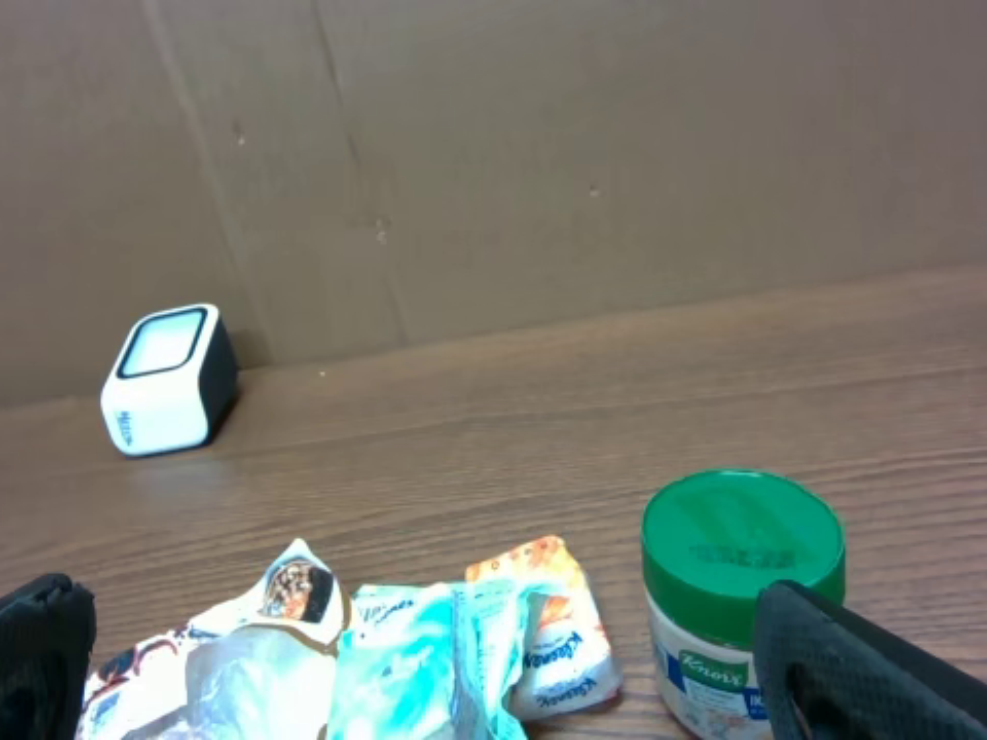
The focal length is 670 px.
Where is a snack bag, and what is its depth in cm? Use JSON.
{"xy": [572, 679], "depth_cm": 26.4}
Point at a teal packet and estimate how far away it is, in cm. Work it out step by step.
Pixel: (430, 648)
Endpoints: (338, 659), (521, 659)
Size in the image = 521 − 338 = 183 px
Real size ≈ 6.8 cm
Distance from the camera = focal length × real size ÷ size in the image = 670 × 6.8 ÷ 183 = 24.9 cm
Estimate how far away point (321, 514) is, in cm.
43.8
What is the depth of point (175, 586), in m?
0.406
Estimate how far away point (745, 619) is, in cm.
20.7
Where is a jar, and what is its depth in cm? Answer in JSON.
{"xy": [741, 531], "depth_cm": 22.8}
